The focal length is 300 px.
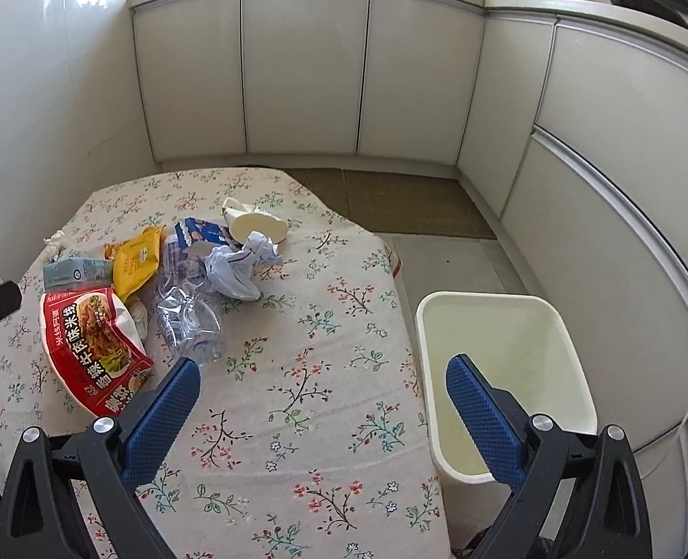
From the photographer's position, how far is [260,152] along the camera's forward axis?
1023 mm

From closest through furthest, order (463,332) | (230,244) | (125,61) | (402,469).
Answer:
1. (402,469)
2. (230,244)
3. (463,332)
4. (125,61)

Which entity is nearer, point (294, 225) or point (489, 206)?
point (294, 225)

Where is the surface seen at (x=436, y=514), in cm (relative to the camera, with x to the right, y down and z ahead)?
(8.0, 19.0, 18.4)

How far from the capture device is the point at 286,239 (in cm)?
40.8

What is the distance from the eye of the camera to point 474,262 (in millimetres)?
817

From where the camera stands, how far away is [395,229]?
0.889 metres

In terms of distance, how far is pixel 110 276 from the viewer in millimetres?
284

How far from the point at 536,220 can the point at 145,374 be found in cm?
83.4

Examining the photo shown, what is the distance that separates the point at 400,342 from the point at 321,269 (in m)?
0.133

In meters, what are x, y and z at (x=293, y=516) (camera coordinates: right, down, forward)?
(-0.035, 0.184, 0.181)

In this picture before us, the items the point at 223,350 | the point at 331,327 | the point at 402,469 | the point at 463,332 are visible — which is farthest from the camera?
the point at 463,332

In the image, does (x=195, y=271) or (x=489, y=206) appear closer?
(x=195, y=271)

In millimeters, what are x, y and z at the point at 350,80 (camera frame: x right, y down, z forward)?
(31, -654, 849)

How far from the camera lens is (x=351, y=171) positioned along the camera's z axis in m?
1.127

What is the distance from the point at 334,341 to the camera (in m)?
0.302

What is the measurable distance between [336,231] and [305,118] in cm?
70.9

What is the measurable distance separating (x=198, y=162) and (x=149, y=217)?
0.767 m

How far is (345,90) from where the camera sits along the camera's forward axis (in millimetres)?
876

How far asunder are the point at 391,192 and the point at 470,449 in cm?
84.6

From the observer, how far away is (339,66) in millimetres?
810

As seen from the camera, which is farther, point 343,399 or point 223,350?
point 223,350

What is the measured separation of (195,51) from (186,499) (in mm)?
1129
